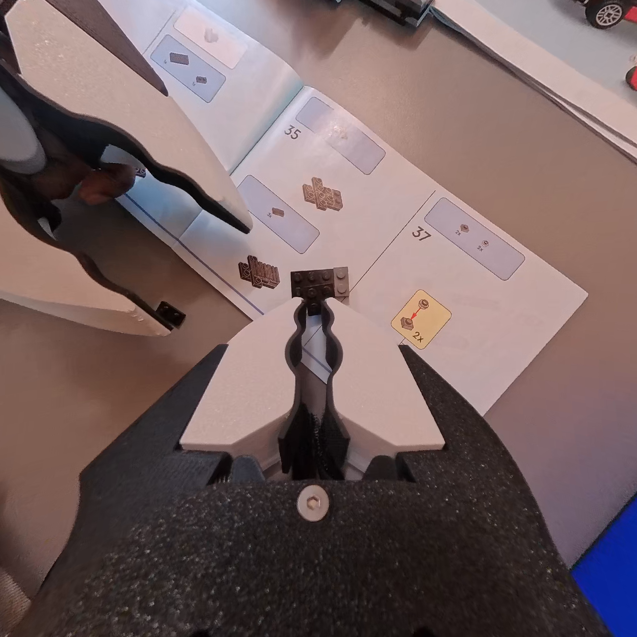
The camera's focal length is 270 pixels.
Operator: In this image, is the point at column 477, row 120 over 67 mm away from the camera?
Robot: Yes.
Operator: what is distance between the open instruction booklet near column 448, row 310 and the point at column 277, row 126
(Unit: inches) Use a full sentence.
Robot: The vector from the open instruction booklet near column 448, row 310 to the point at column 277, row 126 has a length of 5.8 in.
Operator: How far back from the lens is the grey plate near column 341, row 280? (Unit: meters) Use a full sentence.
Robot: Looking through the camera, the grey plate near column 341, row 280 is about 0.148 m away.
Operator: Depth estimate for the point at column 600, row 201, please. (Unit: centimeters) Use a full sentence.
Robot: From the lens, the point at column 600, row 201 is about 14.1 cm away.
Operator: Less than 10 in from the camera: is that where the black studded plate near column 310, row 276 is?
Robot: Yes.
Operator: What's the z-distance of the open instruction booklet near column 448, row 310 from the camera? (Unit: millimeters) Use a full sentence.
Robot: The open instruction booklet near column 448, row 310 is at a depth of 146 mm.
